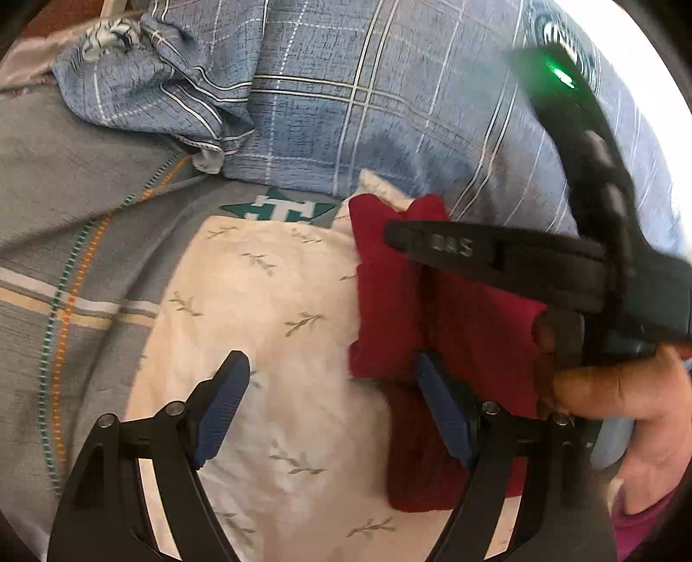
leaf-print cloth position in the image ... column 268, row 311
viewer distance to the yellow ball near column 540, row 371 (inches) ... not in this picture
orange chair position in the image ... no orange chair visible
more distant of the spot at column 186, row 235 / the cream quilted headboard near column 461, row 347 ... can't see any cream quilted headboard
